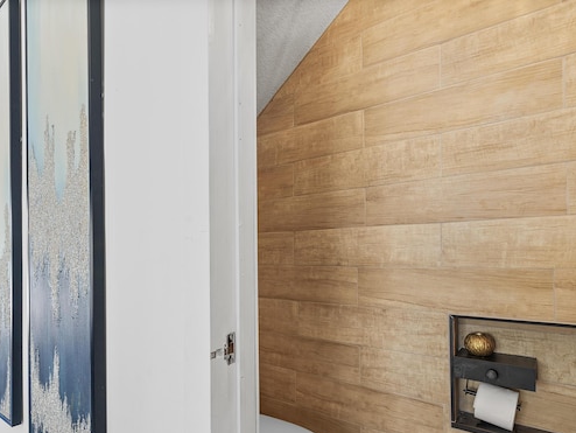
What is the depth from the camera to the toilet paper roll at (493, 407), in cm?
138.6
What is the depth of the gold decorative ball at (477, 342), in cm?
141.5
